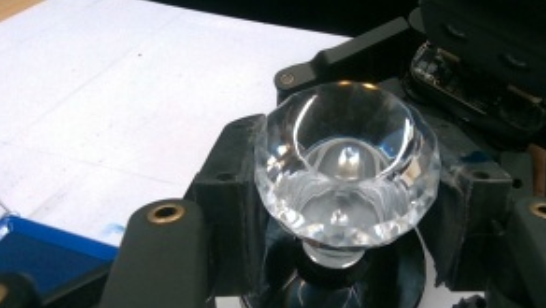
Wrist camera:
What distance separates the stamp at pixel (x=344, y=176) from the camera, in centimetres? Reply in plain English.
Answer:
In camera coordinates, the stamp at pixel (x=344, y=176) has a depth of 8 cm.
From this vantage point, how far off is the spot at pixel (x=462, y=249), in centimetres? Reply in plain English.
Answer:
The camera sees the spot at pixel (x=462, y=249) at a depth of 8 cm.
What depth would a depth sensor at the camera report for the spot at pixel (x=285, y=211), in centimetres? Reply in plain English.
Answer:
The camera sees the spot at pixel (x=285, y=211) at a depth of 8 cm.
Compute the norm of the vector from the stamp at pixel (x=344, y=176) to the spot at pixel (x=75, y=62). (in centimetres) Reply in plain English.
Answer:
Between the stamp at pixel (x=344, y=176) and the spot at pixel (x=75, y=62), the distance is 39 cm.
